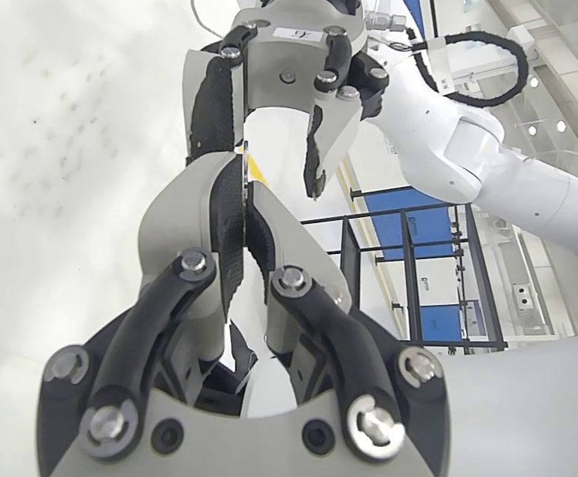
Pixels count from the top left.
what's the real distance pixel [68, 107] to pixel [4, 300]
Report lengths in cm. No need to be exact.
about 13 centimeters
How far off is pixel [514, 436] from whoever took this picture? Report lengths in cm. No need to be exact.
about 39 centimeters
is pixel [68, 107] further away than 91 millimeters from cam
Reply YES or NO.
YES
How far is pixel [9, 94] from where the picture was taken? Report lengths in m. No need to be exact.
about 0.19 meters
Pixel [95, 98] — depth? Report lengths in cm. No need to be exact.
about 25 centimeters
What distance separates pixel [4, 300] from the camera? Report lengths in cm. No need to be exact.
about 19 centimeters
